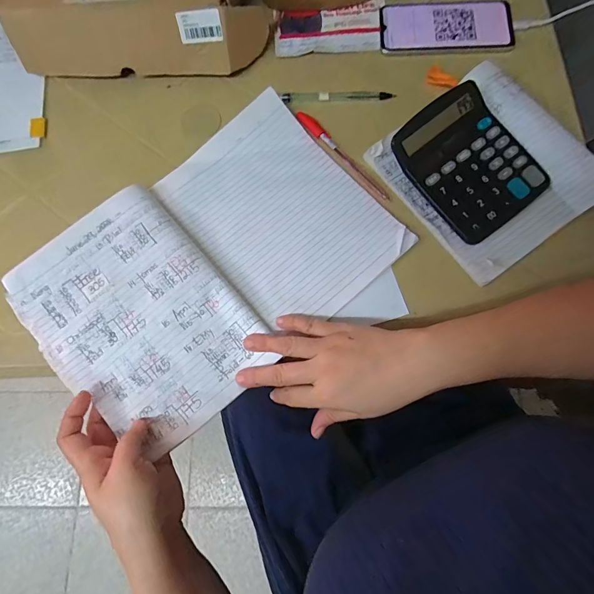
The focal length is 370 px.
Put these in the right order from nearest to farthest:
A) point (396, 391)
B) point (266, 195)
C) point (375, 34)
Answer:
point (396, 391) → point (266, 195) → point (375, 34)

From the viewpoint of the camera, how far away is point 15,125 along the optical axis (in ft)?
1.506

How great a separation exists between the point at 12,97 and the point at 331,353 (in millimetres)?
513

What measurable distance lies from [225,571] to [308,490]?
2.218 feet

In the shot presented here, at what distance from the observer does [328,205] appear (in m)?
0.420

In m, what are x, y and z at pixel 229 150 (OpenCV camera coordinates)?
(-0.078, -0.169, 0.427)

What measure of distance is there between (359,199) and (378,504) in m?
0.301

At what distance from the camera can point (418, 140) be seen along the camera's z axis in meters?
0.385

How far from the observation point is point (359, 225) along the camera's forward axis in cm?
41.1

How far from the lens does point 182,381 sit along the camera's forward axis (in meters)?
0.369

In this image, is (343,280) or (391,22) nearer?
(343,280)

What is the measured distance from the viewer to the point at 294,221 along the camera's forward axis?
0.417m

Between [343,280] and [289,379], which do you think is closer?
[289,379]

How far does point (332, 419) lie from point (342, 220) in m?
0.212

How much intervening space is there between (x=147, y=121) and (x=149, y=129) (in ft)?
0.037

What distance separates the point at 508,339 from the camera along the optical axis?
32.3 cm

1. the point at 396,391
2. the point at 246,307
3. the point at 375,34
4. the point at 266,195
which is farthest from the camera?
the point at 375,34

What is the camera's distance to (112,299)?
379mm

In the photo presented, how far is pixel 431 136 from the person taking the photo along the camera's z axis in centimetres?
38.7

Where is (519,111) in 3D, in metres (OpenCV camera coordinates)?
(0.236, -0.197, 0.394)

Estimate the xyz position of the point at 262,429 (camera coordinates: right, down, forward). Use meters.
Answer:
(-0.050, 0.195, 0.544)

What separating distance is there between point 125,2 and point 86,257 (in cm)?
29.3

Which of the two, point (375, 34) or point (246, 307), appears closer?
point (246, 307)
